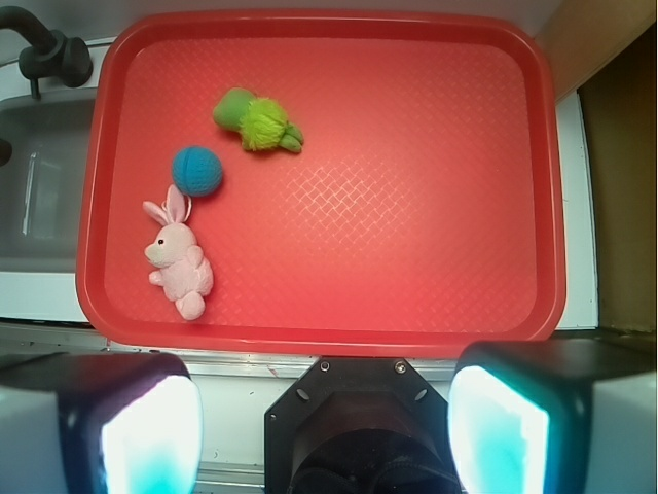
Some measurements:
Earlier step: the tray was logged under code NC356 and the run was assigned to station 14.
Checking: how far is the bunny at (178, 258) from my camera right now in cm? No need to be exact. Leave out the unit.
Answer:
29
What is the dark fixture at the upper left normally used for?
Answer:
It is a faucet, used for running water into the sink.
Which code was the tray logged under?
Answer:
The tray was logged under code NC356.
Tell me the distance from the viewpoint to the ball at (196, 171). Answer in cm. No need to be exact. Leave out the unit.
Answer:
29
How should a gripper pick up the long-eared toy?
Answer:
Grip it gently around its body rather than pulling on its ears.
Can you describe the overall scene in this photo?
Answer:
A red tray holds a pink plush rabbit, a blue ball and a fuzzy green toy, all towards its left side. A grey sink with a dark faucet is visible on the left. Parts of the gripper, with bright glowing surfaces, show along the bottom edge.
